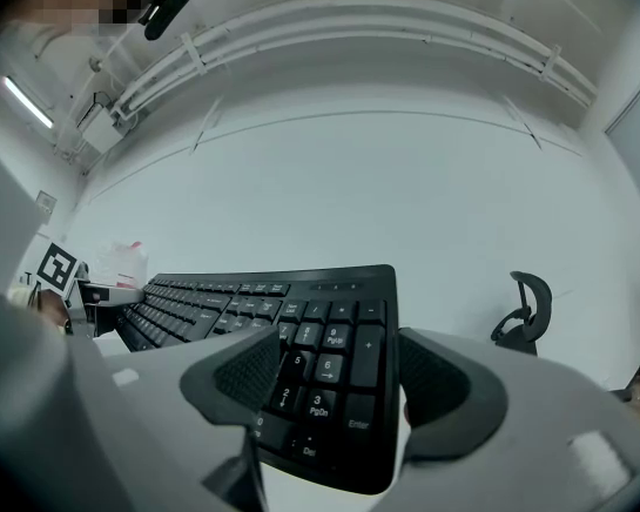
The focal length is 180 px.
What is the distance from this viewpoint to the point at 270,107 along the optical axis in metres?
1.08

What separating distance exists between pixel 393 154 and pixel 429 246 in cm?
48.1

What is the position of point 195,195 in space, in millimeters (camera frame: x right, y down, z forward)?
(-729, -334, 893)

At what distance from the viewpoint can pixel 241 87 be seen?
1249 millimetres

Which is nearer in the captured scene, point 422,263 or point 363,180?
point 422,263

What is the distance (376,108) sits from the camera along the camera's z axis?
0.84 metres

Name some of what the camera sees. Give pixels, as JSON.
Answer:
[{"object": "keyboard", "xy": [324, 399]}]

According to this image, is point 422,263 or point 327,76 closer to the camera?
point 422,263

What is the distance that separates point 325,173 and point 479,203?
2.370ft

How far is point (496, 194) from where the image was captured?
57.9 centimetres

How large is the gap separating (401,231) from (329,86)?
135.9cm

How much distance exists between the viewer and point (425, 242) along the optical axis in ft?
1.96

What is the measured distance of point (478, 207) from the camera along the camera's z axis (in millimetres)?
585

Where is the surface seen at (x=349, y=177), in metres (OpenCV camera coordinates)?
(0.127, -0.346, 0.732)

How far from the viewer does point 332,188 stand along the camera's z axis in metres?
0.73

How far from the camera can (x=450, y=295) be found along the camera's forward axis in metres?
0.53

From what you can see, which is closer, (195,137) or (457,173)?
(457,173)

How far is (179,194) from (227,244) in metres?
0.61
